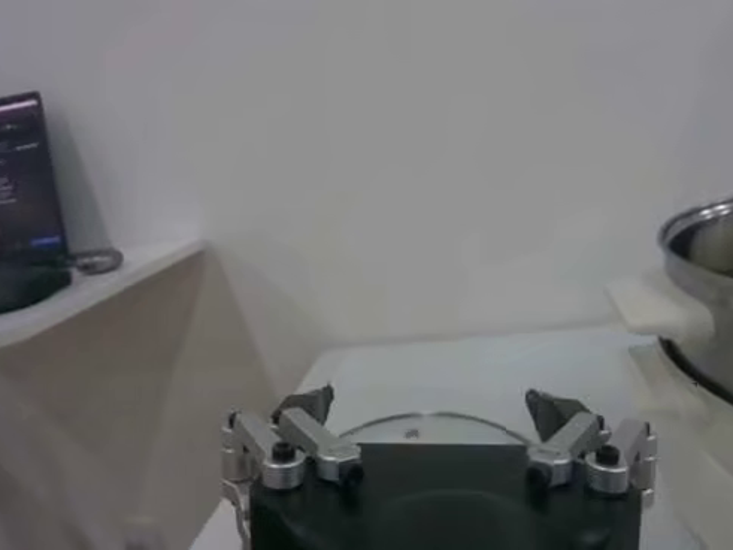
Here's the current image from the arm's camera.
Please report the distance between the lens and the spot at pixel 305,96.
72.4 centimetres
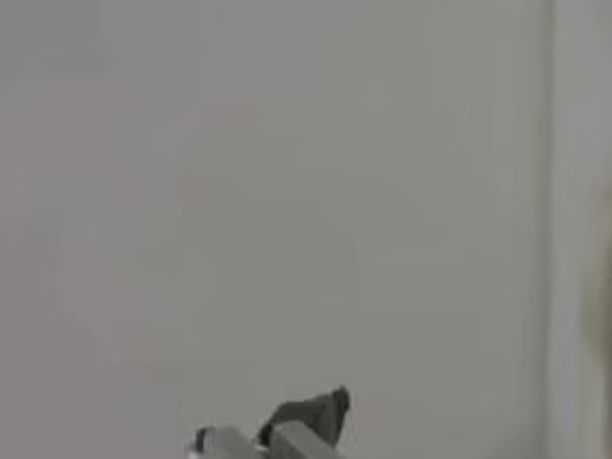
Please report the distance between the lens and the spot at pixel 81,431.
66.0 centimetres
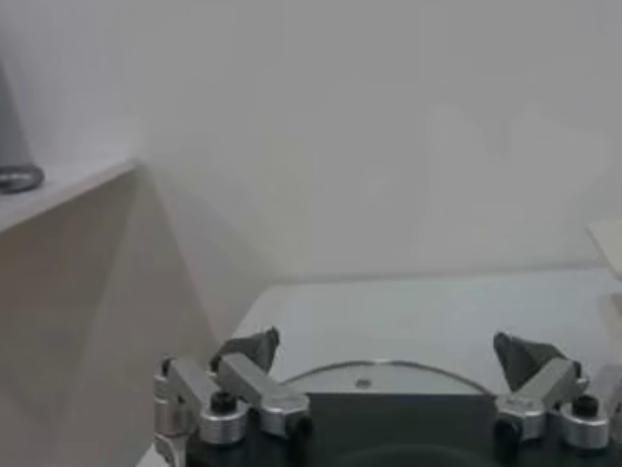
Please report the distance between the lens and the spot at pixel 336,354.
60.7 centimetres
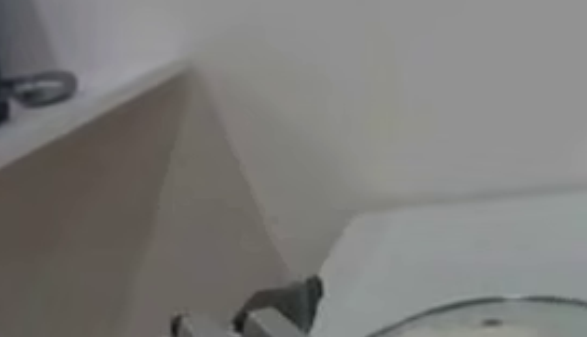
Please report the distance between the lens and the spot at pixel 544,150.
71.7 centimetres
